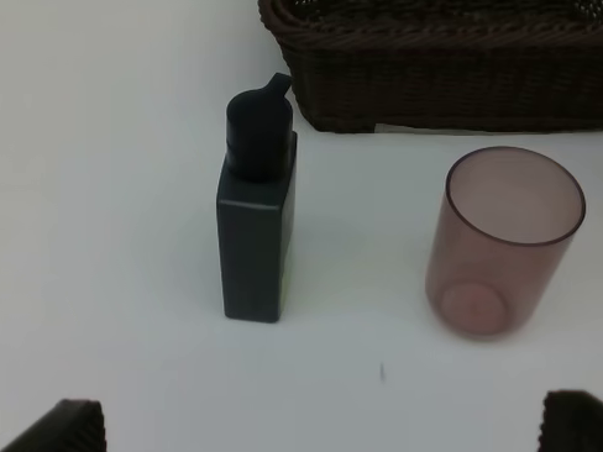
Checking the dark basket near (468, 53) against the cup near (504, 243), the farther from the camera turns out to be the dark basket.
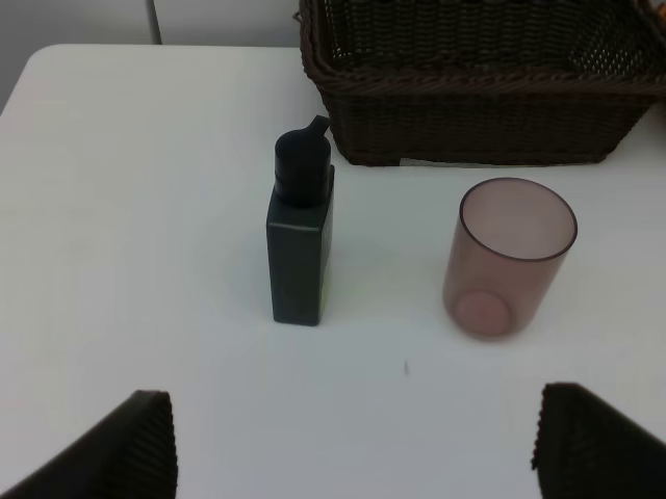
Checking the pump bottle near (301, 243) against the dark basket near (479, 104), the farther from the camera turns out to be the dark basket.
